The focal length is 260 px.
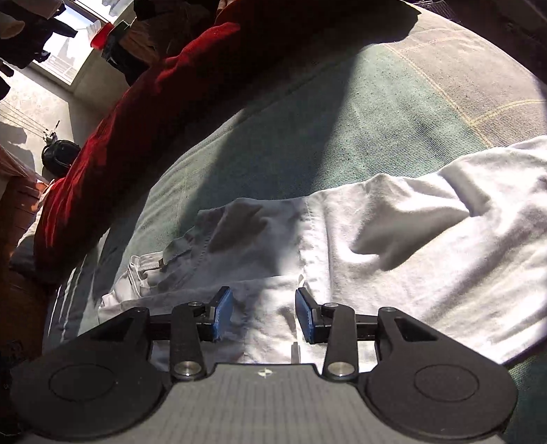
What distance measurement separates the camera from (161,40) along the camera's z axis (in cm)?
65.0

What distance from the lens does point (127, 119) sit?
1.577 ft

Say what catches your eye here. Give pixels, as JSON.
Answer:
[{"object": "sunlit window", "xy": [76, 40]}]

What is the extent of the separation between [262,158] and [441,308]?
0.782 ft

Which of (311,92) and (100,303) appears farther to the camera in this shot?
(100,303)

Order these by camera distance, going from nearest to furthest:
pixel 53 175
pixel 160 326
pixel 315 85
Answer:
1. pixel 160 326
2. pixel 315 85
3. pixel 53 175

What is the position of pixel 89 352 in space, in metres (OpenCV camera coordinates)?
(-0.050, 0.035, 0.051)

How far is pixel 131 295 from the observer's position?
1.107 feet

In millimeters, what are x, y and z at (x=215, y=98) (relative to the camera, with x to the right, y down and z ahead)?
(-109, -235, 449)

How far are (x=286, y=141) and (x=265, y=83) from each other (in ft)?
0.538

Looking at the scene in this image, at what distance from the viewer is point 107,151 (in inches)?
21.07

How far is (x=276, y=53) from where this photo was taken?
0.390 m

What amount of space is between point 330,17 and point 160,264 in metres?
0.488

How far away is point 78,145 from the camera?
1.626 meters

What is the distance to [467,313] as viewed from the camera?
0.119m

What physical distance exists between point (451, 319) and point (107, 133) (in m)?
0.749

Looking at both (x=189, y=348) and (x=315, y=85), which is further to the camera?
(x=315, y=85)

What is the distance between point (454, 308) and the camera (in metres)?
0.125
